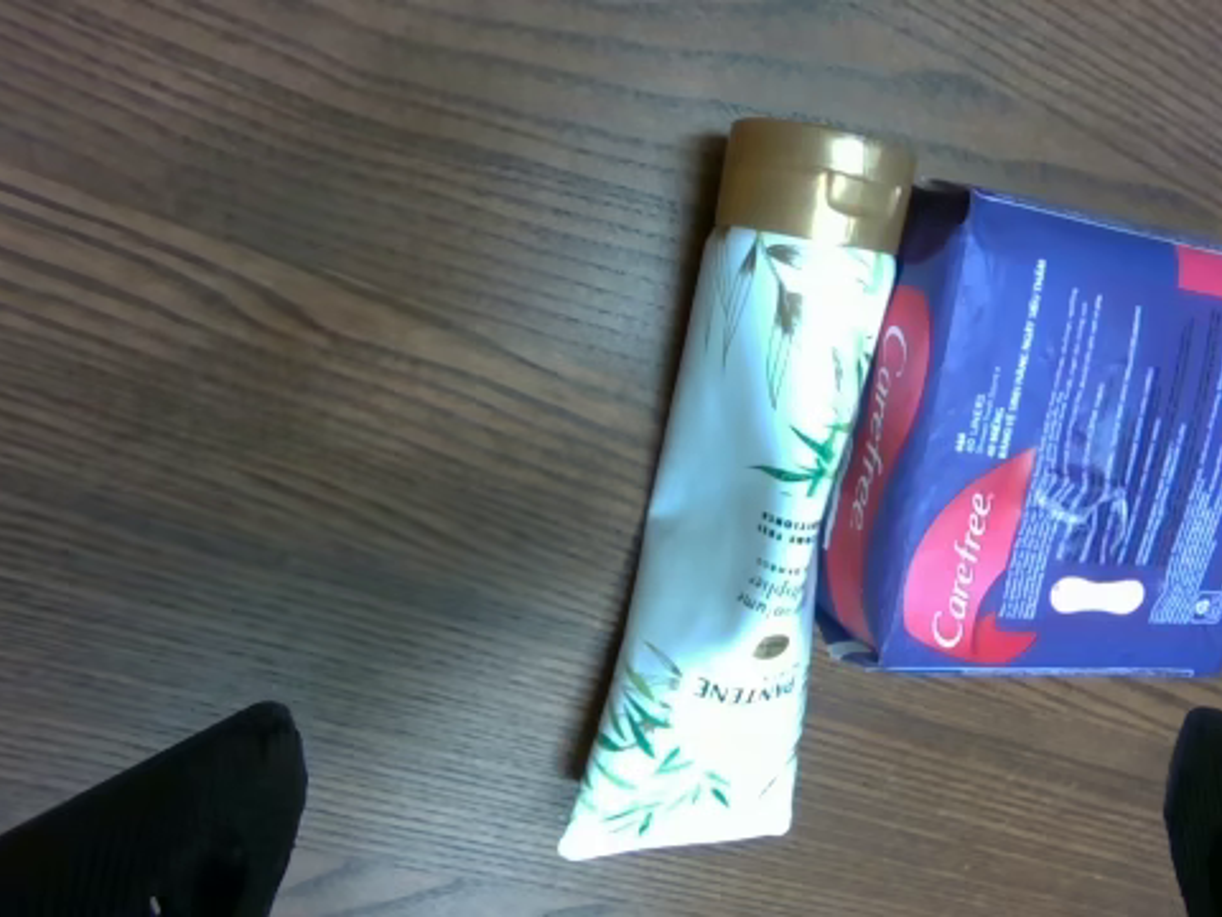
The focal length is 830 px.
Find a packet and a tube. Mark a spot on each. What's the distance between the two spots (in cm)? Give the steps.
Packet: at (1052, 513), depth: about 21.0 cm
Tube: at (696, 755), depth: about 22.8 cm
Difference in the image plane: about 11.4 cm
Depth difference = 22.8 - 21.0 = 1.8 cm
Distance = sqrt(difference in the image plane^2 + depth difference^2) = sqrt(11.4^2 + 1.8^2) = 11.5 cm
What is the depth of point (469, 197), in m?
0.216
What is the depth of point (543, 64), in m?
0.213
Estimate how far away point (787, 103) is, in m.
0.230
